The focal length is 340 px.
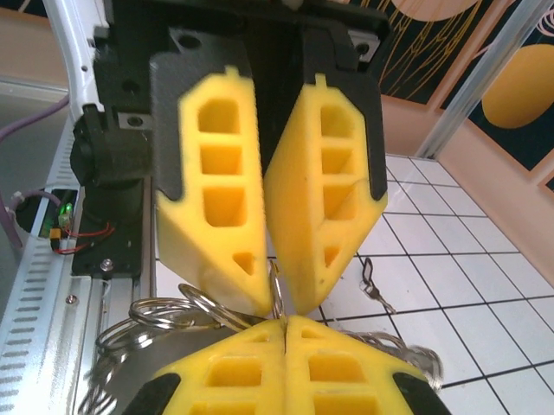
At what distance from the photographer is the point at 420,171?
81.1 cm

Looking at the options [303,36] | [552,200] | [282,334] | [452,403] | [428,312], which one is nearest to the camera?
[282,334]

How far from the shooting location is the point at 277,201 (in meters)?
0.122

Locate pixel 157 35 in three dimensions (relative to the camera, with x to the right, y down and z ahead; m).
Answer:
(-0.035, -0.051, 0.099)

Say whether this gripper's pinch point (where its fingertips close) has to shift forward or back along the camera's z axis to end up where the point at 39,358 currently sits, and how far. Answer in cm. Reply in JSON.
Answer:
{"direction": "forward", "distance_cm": 20.8}

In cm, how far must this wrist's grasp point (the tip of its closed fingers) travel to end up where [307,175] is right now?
4.5

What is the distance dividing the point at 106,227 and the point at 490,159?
0.820 metres

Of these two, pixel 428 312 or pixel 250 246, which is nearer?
pixel 250 246

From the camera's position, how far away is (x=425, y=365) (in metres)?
0.419

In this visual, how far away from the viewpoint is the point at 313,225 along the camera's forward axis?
0.092 meters

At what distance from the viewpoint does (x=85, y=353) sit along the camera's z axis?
315mm

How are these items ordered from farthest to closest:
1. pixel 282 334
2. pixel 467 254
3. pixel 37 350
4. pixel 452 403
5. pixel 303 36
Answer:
1. pixel 467 254
2. pixel 452 403
3. pixel 37 350
4. pixel 303 36
5. pixel 282 334

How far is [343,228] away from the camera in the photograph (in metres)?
0.094

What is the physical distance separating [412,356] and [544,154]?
1.811 ft

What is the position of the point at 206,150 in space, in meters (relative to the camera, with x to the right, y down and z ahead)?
(-0.018, -0.015, 0.086)

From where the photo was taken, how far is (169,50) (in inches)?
3.98

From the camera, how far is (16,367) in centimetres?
29.1

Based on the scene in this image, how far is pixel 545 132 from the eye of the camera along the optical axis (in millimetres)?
693

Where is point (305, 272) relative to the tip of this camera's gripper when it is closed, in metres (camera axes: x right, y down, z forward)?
(0.006, -0.017, 0.003)

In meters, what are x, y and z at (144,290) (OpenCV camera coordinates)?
(-0.147, 0.089, 0.379)

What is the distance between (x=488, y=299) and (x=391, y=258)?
0.174 m

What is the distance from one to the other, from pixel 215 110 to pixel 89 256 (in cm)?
35.6

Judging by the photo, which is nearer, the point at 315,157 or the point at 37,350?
the point at 315,157

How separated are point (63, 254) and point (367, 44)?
0.382 metres

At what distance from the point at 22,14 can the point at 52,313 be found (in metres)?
0.474

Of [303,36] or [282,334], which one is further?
[303,36]

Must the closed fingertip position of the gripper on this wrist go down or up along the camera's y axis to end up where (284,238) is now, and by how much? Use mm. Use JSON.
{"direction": "up", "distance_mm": 25}
